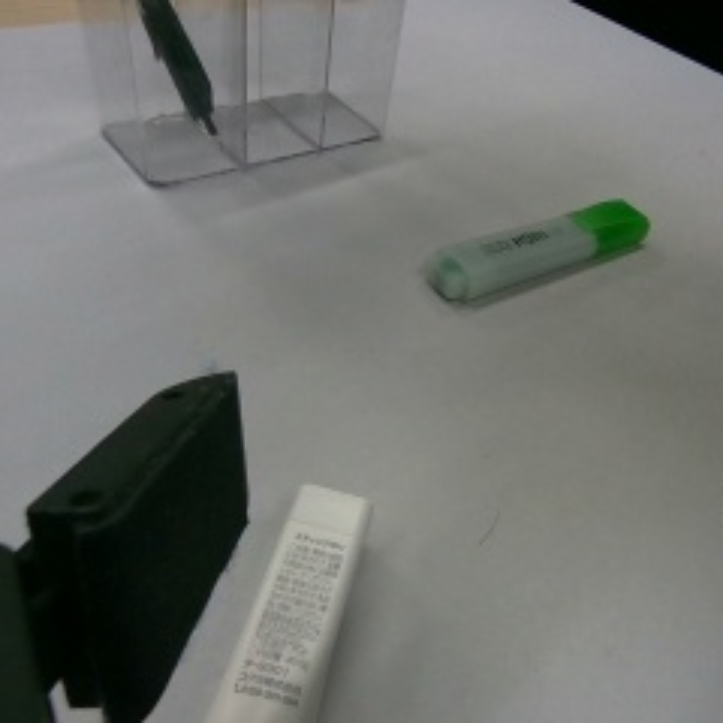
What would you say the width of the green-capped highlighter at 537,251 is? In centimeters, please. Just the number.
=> 2.2
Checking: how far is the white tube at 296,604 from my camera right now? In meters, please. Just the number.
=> 0.143
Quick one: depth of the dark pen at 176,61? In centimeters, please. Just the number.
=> 24.5
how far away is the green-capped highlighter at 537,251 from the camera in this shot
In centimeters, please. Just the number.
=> 27.5
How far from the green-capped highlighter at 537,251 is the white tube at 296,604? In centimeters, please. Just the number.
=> 18.0
